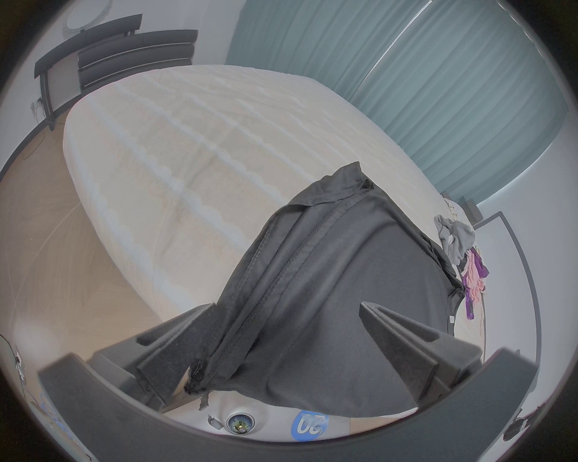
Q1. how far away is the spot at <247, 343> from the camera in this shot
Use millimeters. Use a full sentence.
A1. The spot at <247, 343> has a depth from the camera of 115 mm.

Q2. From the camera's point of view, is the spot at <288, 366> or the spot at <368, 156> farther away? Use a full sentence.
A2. Seen from the camera, of the spot at <368, 156> and the spot at <288, 366> the further one is the spot at <368, 156>.

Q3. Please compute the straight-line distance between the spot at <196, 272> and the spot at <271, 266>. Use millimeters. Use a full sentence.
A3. The real-world distance between the spot at <196, 272> and the spot at <271, 266> is approximately 71 mm.

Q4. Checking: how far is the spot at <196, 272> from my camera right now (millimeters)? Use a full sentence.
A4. The camera is separated from the spot at <196, 272> by 125 mm.

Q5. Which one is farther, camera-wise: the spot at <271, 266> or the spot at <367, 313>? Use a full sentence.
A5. Between the spot at <367, 313> and the spot at <271, 266>, the one that lies farther from the camera is the spot at <271, 266>.

